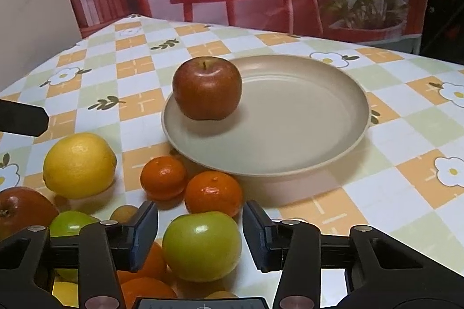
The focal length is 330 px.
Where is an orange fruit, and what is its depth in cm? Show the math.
Position in the image: (211, 191)
Edge pixels: (185, 190), (243, 195)
Apparent span = sqrt((243 - 185)^2 + (195 - 190)^2) = 58 px
Real span ≈ 4.0 cm
Depth = focal length * real span / apparent span = 330 * 4.0 / 58 = 22.8 cm
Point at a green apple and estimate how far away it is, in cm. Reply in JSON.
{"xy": [201, 245], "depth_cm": 17.7}
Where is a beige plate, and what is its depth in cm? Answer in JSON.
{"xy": [302, 113], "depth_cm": 31.4}
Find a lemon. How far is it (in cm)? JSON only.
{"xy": [81, 163], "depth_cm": 24.6}
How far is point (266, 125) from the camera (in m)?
0.309
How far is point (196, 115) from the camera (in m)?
0.313
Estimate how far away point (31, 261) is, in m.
0.067
